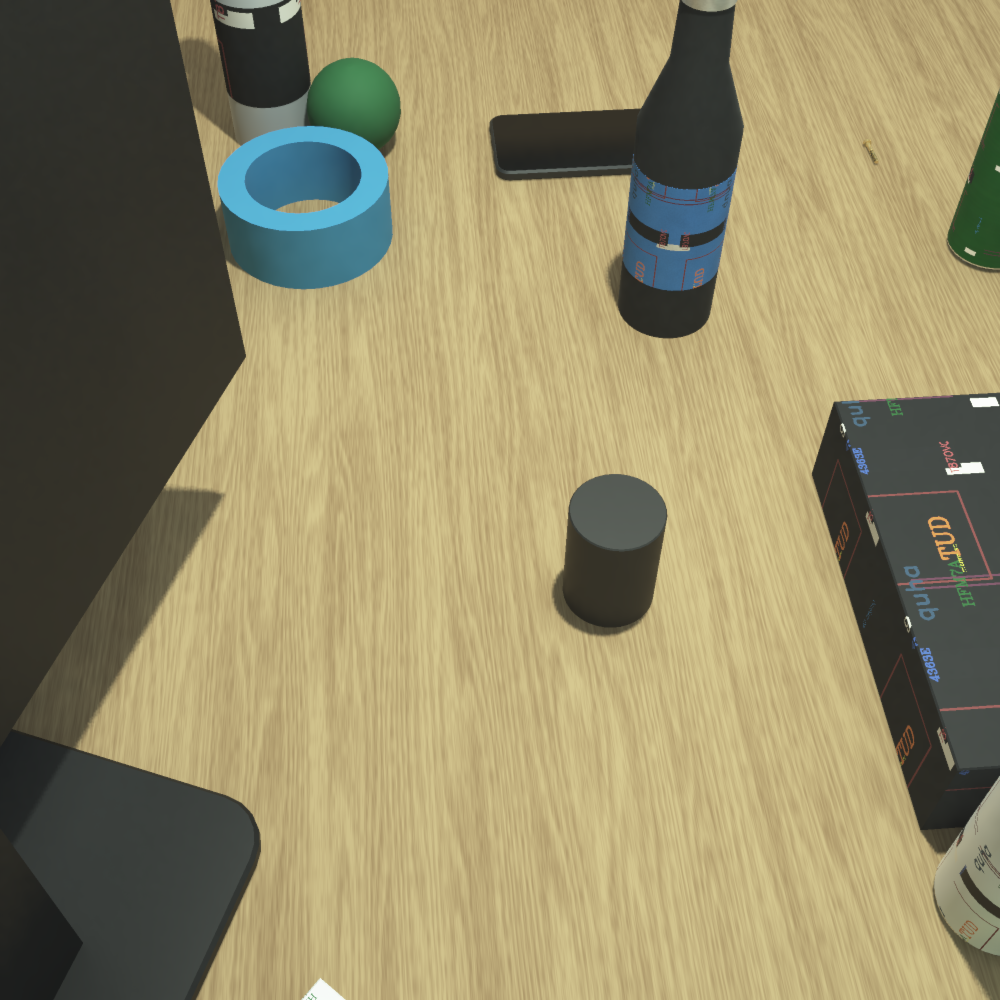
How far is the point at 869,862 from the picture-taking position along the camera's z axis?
1.895ft

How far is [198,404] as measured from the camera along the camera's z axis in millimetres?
585

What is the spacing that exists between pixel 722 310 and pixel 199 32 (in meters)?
0.506

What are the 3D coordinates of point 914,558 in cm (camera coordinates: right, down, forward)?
(20.2, 2.8, 61.0)

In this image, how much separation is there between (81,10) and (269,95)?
0.463 m

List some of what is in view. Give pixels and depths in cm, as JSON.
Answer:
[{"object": "ball", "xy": [355, 100], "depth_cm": 85.9}]

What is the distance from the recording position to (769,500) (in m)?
0.712

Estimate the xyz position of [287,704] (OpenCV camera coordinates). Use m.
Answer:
(-0.106, 0.102, 0.628)

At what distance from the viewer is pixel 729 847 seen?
0.582 meters

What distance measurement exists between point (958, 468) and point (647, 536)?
0.564ft

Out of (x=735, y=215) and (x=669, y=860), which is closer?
(x=669, y=860)

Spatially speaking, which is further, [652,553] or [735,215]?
[735,215]

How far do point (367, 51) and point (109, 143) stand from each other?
0.584 metres

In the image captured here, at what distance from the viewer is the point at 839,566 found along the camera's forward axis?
2.241 ft

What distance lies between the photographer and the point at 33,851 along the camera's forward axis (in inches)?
22.38

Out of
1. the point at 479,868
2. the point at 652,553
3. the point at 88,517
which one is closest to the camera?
the point at 88,517

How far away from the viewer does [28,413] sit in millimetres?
452

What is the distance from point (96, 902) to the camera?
0.554 meters
